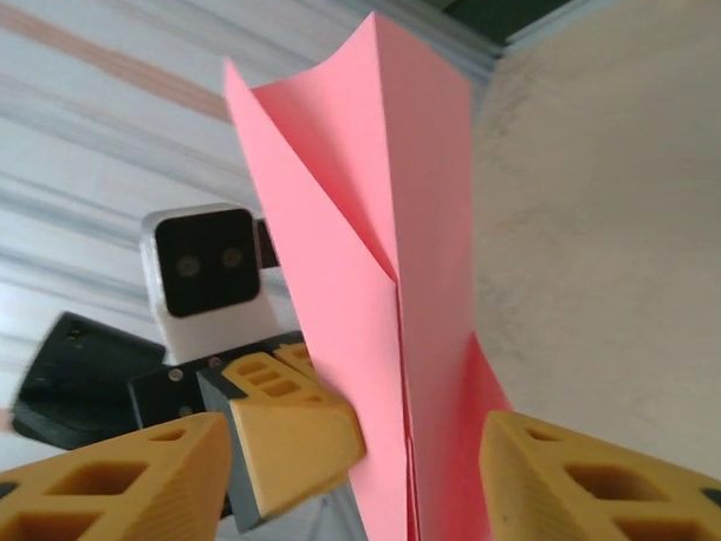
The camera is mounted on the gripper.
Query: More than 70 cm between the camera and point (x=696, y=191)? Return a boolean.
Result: False
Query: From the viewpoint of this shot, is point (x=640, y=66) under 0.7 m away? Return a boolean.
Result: True
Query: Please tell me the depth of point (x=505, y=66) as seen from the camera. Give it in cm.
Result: 69.6
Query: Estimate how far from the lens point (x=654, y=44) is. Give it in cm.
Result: 44.0
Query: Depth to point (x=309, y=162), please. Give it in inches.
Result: 5.0
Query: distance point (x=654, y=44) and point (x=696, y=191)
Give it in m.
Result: 0.179
